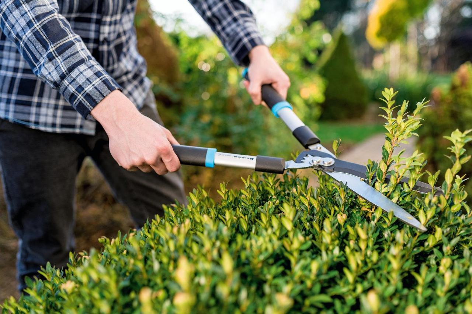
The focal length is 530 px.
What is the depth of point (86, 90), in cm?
86.9
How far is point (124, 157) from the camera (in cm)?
85.9
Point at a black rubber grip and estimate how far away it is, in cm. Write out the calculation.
Pixel: (268, 94)
Edge pixels: (245, 72), (278, 102)
Size in pixels = √((278 - 245)² + (102 - 72)²) = 45 px
True size ≈ 9.3 cm
Distance from the camera = focal length × true size / size in pixels = 530 × 9.3 / 45 = 109.5 cm
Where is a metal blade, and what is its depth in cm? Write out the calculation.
Pixel: (360, 169)
Edge pixels: (302, 152), (443, 193)
Size in pixels = √((443 - 302)² + (193 - 152)²) = 147 px
True size ≈ 24.4 cm
Distance from the camera = focal length × true size / size in pixels = 530 × 24.4 / 147 = 88.0 cm
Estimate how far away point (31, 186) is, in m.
1.030
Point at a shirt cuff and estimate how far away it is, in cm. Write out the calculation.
Pixel: (87, 87)
Edge pixels: (69, 102), (105, 70)
Size in pixels = √((105 - 69)² + (102 - 70)²) = 48 px
True size ≈ 8.0 cm
Distance from the camera = focal length × true size / size in pixels = 530 × 8.0 / 48 = 88.3 cm
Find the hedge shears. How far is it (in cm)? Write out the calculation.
Pixel: (303, 159)
Edge pixels: (173, 146), (441, 193)
Size in pixels = √((441 - 173)² + (193 - 146)²) = 272 px
True size ≈ 46.3 cm
Distance from the camera = focal length × true size / size in pixels = 530 × 46.3 / 272 = 90.2 cm
